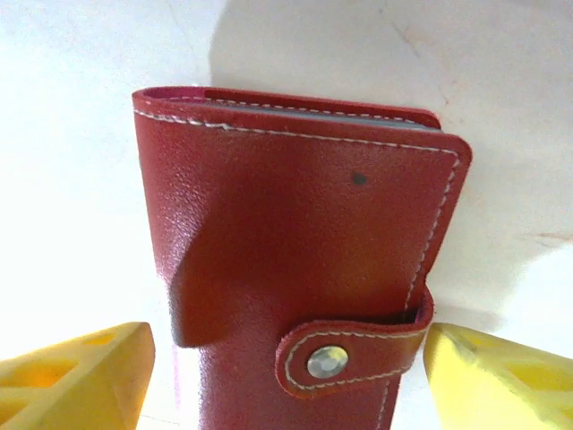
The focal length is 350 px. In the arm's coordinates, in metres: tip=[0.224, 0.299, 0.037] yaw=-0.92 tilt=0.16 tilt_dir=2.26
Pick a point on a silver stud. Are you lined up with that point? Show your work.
Silver stud: pixel (327, 362)
Where the gripper would land: (289, 340)
Error right in the image ~ 0.010 m
Error up in the image ~ 0.005 m (as if seen from straight overhead; perspective puts the point's pixel below the landing spot)
Image right, in the arm's axes = (cos(yaw), sin(yaw)) = (cos(-0.92), sin(-0.92)) = (0.606, -0.796)
Image up, in the arm's axes = (-sin(yaw), cos(yaw)) = (0.796, 0.606)
Move = error right * image right + error up * image up = 0.010 * (0.606, -0.796) + 0.005 * (0.796, 0.606) = (0.010, -0.005) m
New position = tip + move = (0.224, 0.299) + (0.010, -0.005) = (0.234, 0.294) m
Distance to move = sqrt(0.010**2 + (-0.005)**2) = 0.011 m
Lined up (within 0.02 m)? 0.011 < 0.02, so yes
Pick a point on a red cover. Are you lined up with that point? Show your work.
Red cover: pixel (299, 226)
Where the gripper would land: (289, 340)
Error right in the image ~ 0.002 m
Error up in the image ~ 0.037 m
Image right, in the arm's axes = (cos(yaw), sin(yaw)) = (cos(-0.92), sin(-0.92)) = (0.606, -0.796)
Image up, in the arm's axes = (-sin(yaw), cos(yaw)) = (0.796, 0.606)
Move = error right * image right + error up * image up = 0.002 * (0.606, -0.796) + 0.037 * (0.796, 0.606) = (0.031, 0.021) m
New position = tip + move = (0.224, 0.299) + (0.031, 0.021) = (0.255, 0.320) m
Distance to move = sqrt(0.031**2 + 0.021**2) = 0.037 m
Lined up (within 0.02 m)? 0.037 >= 0.02, so no
